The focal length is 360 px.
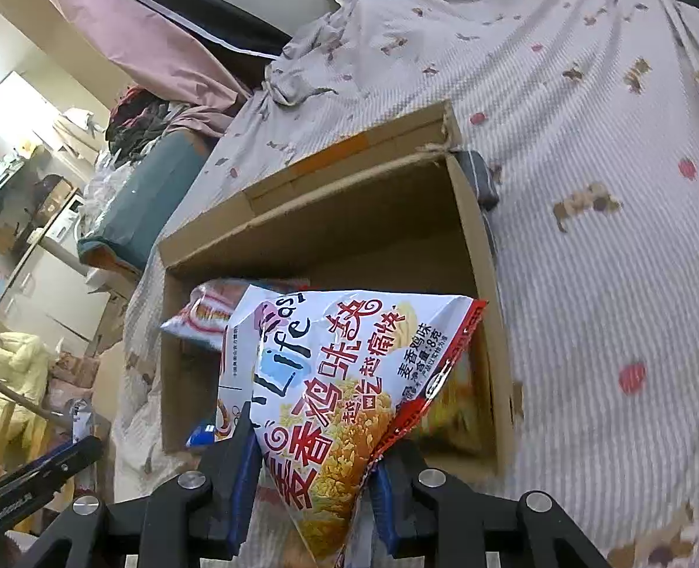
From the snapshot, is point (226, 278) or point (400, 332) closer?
point (400, 332)

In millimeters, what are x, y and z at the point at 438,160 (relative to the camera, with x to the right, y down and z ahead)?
(53, -73, 201)

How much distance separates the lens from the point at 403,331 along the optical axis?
10.1cm

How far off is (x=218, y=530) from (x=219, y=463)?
23 mm

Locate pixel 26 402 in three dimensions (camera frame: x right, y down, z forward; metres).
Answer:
(-1.285, 0.443, 0.949)

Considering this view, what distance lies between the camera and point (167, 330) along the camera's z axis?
0.884 feet

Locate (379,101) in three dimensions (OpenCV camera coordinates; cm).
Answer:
(6.4, -35.1, 63.2)

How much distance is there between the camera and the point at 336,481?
85 millimetres

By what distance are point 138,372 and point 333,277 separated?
0.382 metres

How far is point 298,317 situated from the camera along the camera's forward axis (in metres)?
0.112

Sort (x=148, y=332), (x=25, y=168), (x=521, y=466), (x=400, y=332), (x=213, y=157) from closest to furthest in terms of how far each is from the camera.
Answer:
(x=400, y=332)
(x=521, y=466)
(x=148, y=332)
(x=213, y=157)
(x=25, y=168)

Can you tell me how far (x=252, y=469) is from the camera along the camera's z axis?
8.4 centimetres

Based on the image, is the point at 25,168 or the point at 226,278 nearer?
the point at 226,278

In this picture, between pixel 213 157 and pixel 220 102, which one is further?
pixel 220 102

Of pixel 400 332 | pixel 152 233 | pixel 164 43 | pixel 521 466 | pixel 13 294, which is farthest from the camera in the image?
pixel 13 294

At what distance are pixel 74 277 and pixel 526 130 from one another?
9.451ft

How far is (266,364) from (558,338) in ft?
0.751

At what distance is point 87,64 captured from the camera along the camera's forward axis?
111.8cm

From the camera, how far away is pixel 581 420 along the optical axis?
0.633ft

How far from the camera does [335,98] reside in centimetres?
71.5

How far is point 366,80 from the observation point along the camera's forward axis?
0.769 meters

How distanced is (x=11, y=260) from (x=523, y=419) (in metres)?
3.208

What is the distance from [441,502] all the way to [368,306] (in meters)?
0.060
